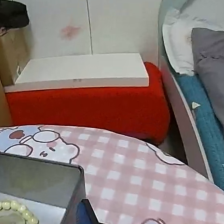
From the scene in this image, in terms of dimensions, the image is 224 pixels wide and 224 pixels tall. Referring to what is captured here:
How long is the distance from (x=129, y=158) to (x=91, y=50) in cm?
114.3

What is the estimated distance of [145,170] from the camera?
0.837 ft

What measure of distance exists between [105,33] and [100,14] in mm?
107

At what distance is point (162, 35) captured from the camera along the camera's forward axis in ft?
3.885

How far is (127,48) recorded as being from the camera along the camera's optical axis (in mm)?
1334

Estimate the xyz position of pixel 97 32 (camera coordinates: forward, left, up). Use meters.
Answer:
(1.276, 0.061, 0.426)

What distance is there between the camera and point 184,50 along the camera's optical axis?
1.092 meters

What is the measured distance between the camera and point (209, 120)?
30.93 inches

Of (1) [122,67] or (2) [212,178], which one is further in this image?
(1) [122,67]

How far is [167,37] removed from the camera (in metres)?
1.162

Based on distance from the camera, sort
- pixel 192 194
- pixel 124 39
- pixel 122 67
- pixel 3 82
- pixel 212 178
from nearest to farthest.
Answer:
pixel 192 194, pixel 212 178, pixel 3 82, pixel 122 67, pixel 124 39

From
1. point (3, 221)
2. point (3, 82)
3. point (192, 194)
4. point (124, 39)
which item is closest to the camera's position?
point (3, 221)

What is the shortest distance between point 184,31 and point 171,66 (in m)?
0.221

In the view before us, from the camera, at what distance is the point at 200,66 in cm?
96.6

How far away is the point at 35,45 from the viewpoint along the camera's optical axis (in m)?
1.296

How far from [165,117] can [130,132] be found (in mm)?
188

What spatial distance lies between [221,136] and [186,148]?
7.23 inches

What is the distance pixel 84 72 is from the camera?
3.749 feet

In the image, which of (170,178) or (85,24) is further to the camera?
(85,24)

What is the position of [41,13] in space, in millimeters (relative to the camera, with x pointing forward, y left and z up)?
(1197, 343, 536)

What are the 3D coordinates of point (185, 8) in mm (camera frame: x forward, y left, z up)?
(1179, -426, 543)

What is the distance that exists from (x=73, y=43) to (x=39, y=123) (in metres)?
0.486

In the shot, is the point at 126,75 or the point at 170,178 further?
the point at 126,75
